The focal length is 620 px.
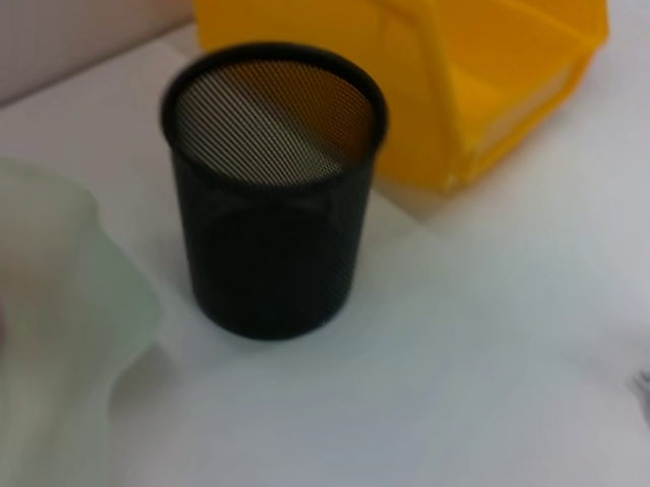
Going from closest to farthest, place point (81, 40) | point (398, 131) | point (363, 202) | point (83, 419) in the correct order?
point (83, 419) < point (363, 202) < point (398, 131) < point (81, 40)

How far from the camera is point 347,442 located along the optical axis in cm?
25.7

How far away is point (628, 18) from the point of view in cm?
48.0

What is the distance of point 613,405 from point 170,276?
21.2 centimetres

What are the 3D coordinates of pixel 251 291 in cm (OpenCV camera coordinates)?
(-2.8, 1.9, 25.6)

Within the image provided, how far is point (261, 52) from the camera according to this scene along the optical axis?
25.2 cm

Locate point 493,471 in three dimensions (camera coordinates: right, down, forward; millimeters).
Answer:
(71, 91, 253)

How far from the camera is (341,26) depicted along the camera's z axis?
0.300 m

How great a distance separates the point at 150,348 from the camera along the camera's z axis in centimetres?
27.9

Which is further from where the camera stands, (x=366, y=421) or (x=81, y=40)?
(x=81, y=40)

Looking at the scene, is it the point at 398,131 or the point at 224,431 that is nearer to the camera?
the point at 224,431

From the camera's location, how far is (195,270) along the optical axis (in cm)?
26.7

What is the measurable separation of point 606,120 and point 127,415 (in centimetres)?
33.5

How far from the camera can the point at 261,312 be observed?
26.7cm

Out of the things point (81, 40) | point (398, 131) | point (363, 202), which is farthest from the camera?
point (81, 40)

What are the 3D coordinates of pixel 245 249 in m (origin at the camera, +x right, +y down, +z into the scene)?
(-0.028, 0.001, 0.234)

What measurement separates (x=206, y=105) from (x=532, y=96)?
0.169 meters

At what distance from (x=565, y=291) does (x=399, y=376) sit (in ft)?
0.330

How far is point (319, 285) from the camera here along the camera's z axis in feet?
0.858

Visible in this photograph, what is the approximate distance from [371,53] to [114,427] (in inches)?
7.99

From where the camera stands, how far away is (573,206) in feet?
1.147

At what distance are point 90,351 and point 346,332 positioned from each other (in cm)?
11.2

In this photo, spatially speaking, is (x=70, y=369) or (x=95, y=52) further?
(x=95, y=52)
